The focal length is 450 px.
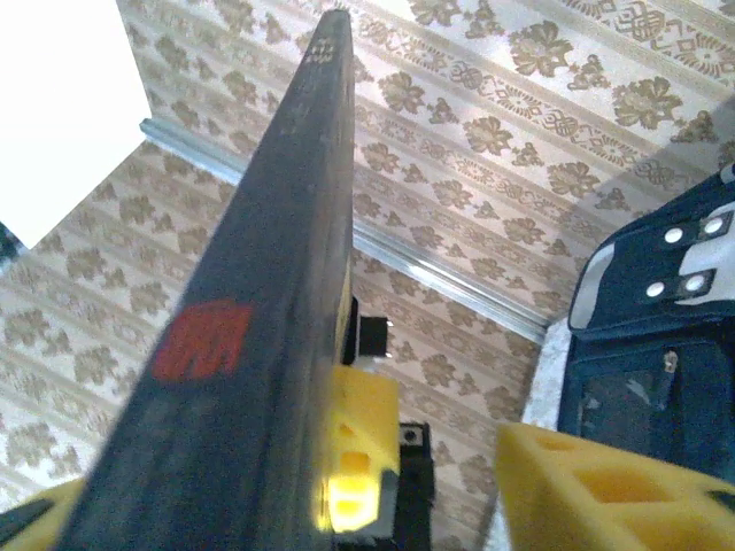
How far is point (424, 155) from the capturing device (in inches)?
28.23

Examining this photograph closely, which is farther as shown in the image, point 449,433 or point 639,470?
point 449,433

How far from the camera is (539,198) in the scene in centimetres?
68.2

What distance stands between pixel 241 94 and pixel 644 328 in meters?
0.710

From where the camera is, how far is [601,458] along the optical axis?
0.238ft

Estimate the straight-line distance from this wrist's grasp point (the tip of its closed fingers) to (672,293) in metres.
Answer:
0.361

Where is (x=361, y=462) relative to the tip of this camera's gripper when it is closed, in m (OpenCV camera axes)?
(-0.004, 0.026, 0.055)

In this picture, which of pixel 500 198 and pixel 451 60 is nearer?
pixel 451 60

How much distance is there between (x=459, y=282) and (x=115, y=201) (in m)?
0.713

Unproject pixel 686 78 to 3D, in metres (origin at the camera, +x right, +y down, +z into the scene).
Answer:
(0.331, -0.206, 0.465)

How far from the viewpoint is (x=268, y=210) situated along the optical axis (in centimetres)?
7.1

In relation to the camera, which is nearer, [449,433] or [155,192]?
[449,433]

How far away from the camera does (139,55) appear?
81.5 centimetres

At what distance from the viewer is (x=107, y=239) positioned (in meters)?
0.848

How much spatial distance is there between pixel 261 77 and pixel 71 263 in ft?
1.593

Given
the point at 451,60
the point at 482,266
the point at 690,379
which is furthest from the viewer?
the point at 482,266

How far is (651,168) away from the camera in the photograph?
56.1cm

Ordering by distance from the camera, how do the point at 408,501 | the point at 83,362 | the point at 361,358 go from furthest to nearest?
the point at 83,362 → the point at 361,358 → the point at 408,501

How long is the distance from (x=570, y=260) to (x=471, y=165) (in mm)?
241

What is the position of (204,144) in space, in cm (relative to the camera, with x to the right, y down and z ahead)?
(-35.0, -27.7, 94.2)

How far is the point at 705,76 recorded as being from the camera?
456 mm

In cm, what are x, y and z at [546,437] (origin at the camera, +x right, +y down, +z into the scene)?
(3.2, 3.0, 8.1)

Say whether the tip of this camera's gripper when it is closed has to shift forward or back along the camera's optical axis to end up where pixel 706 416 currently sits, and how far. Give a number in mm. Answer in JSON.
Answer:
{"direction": "forward", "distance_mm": 201}

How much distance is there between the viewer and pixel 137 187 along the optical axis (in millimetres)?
906

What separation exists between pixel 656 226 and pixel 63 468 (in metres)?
0.863

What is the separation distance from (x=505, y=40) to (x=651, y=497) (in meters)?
0.556

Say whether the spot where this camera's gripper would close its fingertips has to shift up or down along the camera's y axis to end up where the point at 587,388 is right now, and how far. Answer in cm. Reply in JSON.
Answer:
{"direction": "down", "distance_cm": 7.0}
